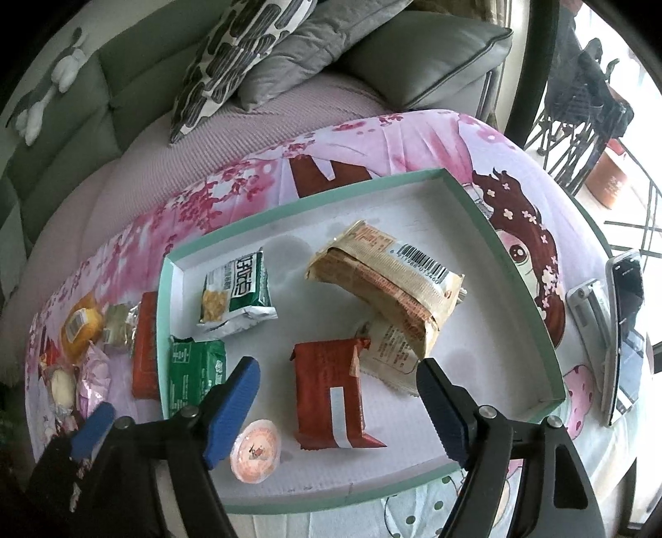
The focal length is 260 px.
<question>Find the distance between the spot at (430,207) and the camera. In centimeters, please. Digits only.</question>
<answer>22.5</answer>
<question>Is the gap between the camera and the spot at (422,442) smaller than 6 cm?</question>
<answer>no</answer>
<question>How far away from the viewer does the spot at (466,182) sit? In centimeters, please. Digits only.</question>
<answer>23.4</answer>
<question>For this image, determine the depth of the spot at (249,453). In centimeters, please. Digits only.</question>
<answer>13.1</answer>
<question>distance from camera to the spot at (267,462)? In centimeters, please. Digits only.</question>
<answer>14.2</answer>
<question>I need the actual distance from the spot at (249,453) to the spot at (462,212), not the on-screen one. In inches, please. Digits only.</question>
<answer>10.1</answer>
